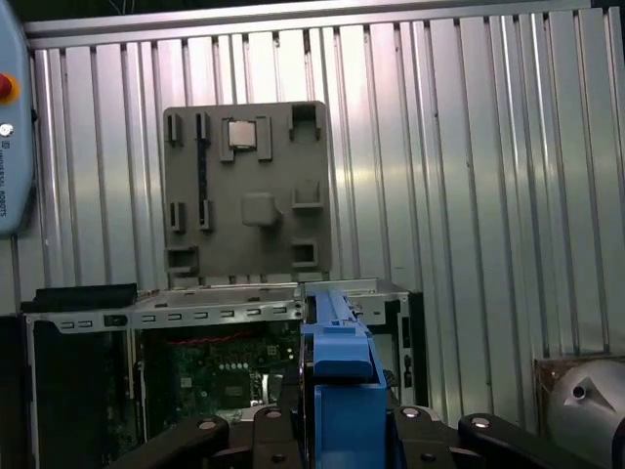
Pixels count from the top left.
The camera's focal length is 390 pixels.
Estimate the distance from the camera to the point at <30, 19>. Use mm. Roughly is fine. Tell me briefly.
Roughly 507 mm from the viewpoint.
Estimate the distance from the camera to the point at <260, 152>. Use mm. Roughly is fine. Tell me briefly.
Roughly 488 mm from the viewpoint.
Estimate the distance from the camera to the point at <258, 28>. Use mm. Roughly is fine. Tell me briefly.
Roughly 506 mm from the viewpoint.
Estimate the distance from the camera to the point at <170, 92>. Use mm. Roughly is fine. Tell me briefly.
Roughly 504 mm from the viewpoint.
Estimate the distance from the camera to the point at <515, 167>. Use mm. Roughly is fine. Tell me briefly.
Roughly 507 mm from the viewpoint.
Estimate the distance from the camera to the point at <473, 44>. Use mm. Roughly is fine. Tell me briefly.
Roughly 509 mm from the viewpoint.
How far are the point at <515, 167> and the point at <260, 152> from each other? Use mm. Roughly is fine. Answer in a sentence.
It's about 334 mm.
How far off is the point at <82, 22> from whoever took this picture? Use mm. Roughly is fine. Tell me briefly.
Approximately 500 mm.
